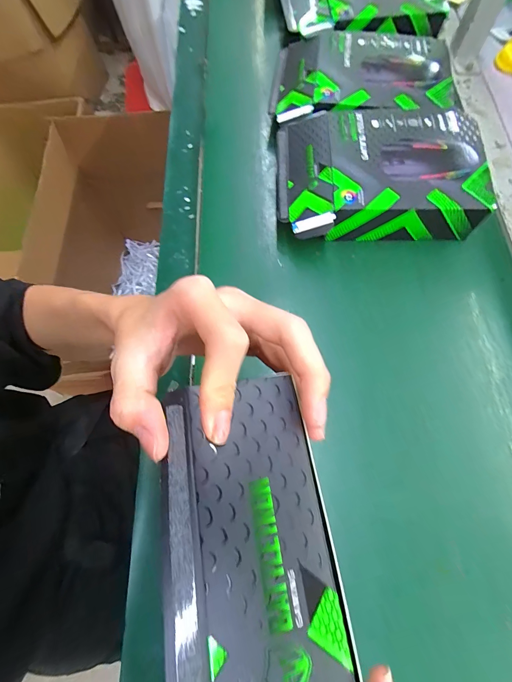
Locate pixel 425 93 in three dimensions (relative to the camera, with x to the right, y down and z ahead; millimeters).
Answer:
(222, -323, 404)

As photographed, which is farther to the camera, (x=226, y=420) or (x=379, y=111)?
(x=379, y=111)

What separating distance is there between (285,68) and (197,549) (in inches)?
23.28

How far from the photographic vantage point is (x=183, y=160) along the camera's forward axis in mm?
443

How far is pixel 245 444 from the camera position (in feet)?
0.44

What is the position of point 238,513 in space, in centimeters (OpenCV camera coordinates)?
(-0.7, 7.2, 12.3)

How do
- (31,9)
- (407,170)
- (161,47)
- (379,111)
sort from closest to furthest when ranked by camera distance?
(407,170) < (379,111) < (161,47) < (31,9)

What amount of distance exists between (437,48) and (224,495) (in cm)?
62.9

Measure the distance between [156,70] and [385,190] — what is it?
0.99 meters

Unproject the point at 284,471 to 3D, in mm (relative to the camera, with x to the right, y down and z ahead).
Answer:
(13, 59, 134)

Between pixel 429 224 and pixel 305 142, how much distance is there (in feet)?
0.62

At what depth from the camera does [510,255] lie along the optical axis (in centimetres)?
37.8

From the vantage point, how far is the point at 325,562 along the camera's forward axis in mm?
123

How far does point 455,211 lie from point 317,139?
18.7cm

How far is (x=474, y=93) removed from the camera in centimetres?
48.3

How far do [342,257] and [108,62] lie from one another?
2.05 meters

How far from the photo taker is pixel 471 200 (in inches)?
13.86

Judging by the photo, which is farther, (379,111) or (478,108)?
(478,108)

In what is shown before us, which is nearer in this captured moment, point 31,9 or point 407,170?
point 407,170

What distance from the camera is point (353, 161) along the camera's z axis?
0.37 metres

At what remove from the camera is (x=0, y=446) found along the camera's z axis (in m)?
0.28

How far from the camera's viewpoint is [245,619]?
0.11 meters

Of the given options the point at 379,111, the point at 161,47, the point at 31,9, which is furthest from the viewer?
the point at 31,9
